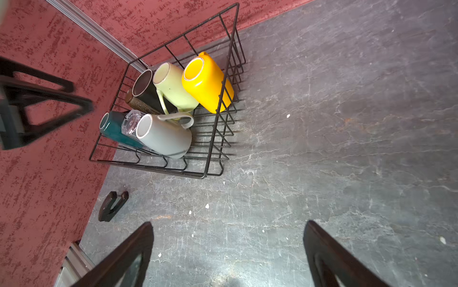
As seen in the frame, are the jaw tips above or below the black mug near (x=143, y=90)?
In the frame, the jaw tips are below the black mug near (x=143, y=90).

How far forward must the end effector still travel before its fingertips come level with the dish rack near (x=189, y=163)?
Roughly 28.2 cm ahead of the tips.

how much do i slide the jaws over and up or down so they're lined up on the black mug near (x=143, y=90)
The offset is 21.5 cm to the left and 1.1 cm up.

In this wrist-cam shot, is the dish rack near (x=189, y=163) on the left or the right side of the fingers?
It's left for the dish rack near (x=189, y=163).

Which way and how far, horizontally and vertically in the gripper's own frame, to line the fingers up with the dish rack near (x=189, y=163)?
To center the dish rack near (x=189, y=163) on the tool axis, the gripper moves 9.6 cm to the left and 14.7 cm down.

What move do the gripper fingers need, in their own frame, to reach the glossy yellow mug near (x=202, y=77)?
4.7 cm to the left, 5.2 cm up and 25.9 cm forward in the hand's frame.

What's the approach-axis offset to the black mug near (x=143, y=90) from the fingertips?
Approx. 35.8 cm.

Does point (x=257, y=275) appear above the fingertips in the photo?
No.

